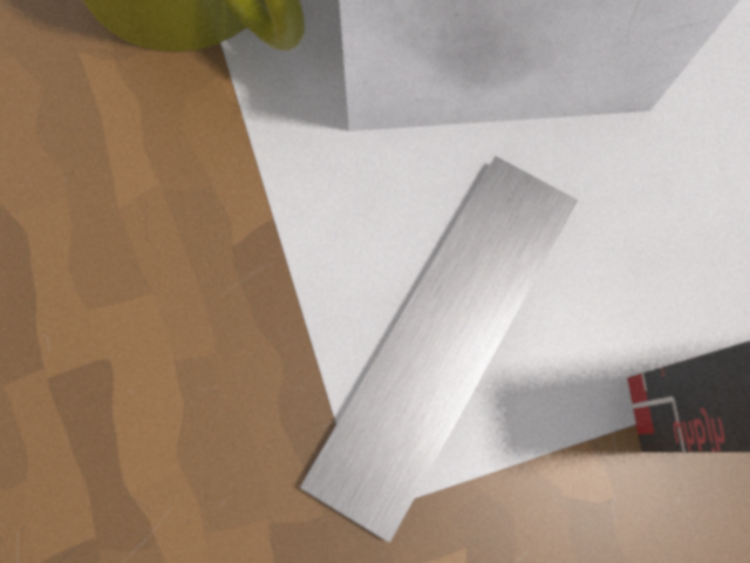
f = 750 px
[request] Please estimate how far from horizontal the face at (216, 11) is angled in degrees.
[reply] 90
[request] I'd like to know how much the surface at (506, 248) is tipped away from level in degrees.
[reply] 0
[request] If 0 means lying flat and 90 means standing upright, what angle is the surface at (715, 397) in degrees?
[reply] 90
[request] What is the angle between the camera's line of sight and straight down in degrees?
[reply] 13
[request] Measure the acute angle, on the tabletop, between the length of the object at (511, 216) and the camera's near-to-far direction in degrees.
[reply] 30
